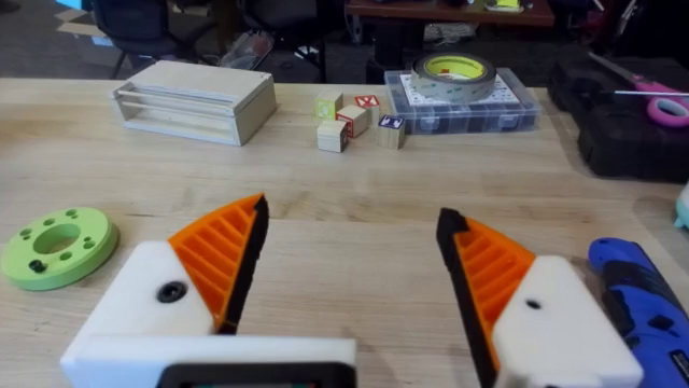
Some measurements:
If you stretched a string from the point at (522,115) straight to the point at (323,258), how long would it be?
About 32.5 centimeters, straight-line.
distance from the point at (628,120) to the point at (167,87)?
Estimated: 55.4 centimeters.
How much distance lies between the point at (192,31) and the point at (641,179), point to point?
Somewhere around 218.3 centimeters.
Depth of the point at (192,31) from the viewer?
Close to 209.6 centimeters.
